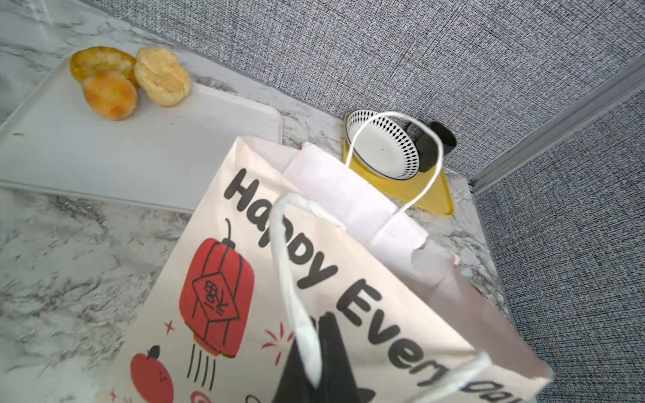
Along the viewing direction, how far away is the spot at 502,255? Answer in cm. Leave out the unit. 70.3
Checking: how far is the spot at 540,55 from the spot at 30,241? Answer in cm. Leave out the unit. 91.6
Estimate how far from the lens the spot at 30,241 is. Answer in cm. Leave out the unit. 29.0
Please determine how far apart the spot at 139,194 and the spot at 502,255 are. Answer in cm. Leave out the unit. 84.3
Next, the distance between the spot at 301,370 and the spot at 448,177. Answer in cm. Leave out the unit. 77.5
